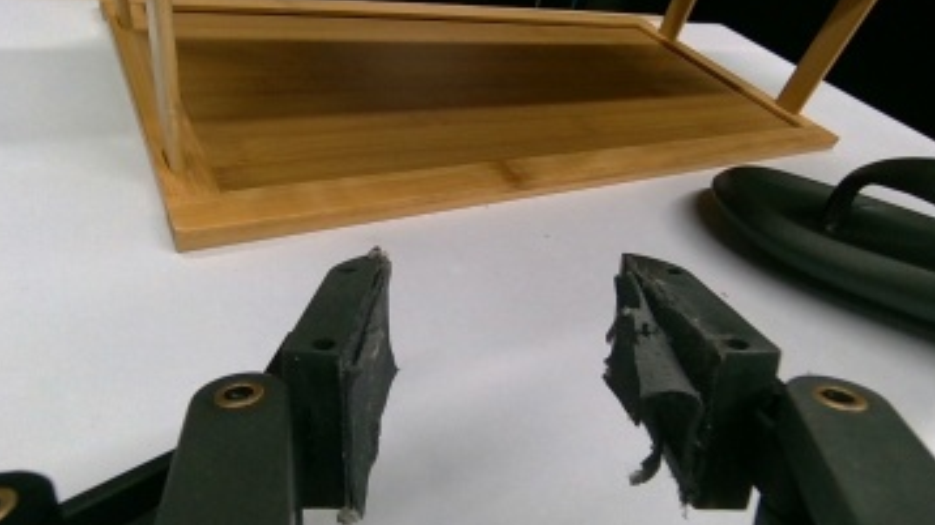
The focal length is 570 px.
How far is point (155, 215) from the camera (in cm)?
21.9
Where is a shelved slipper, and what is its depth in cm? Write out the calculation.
Location: (907, 259)
Opposite edges: (852, 291), (895, 160)
Span in the image = sqrt((895 - 852)^2 + (291 - 160)^2) = 138 px
Real span ≈ 6.5 cm
Depth = focal length * real span / span in the image = 570 * 6.5 / 138 = 26.8 cm
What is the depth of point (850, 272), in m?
0.264
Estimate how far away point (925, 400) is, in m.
0.241
